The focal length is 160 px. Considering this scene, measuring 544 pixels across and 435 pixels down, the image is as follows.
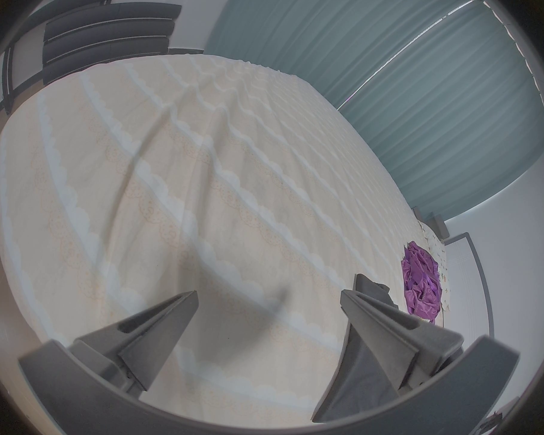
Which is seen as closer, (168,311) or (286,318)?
(168,311)

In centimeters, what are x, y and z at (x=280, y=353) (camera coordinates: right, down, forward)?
(0.9, 12.6, 11.5)

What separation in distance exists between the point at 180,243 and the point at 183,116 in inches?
6.70

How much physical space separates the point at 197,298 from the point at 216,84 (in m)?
0.35

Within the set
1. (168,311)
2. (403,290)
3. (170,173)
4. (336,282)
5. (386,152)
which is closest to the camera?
(168,311)

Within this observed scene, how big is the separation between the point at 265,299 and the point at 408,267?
0.50 metres

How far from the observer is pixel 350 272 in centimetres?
21.9

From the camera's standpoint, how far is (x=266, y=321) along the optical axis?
12.4 centimetres

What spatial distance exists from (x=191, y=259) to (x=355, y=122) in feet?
5.27

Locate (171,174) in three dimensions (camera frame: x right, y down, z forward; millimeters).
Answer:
(-96, -41, 130)

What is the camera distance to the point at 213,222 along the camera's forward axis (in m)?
0.14

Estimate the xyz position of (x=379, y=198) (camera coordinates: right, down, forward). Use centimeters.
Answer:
(39.0, -7.0, 49.7)

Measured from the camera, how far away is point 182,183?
0.435 feet

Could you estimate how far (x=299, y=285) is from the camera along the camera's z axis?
0.16 metres

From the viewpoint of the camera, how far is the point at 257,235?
0.516 ft

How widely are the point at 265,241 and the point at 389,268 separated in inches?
13.92

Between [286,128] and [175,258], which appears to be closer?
[175,258]

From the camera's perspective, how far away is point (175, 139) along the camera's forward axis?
5.75 inches

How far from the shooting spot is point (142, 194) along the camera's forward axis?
10.7 centimetres

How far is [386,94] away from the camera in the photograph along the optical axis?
2.946ft

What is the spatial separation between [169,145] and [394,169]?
176.3cm

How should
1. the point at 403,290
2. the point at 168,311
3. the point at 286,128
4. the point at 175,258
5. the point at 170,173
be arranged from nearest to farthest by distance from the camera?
the point at 168,311
the point at 175,258
the point at 170,173
the point at 286,128
the point at 403,290

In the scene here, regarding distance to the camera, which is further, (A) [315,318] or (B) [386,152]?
(B) [386,152]
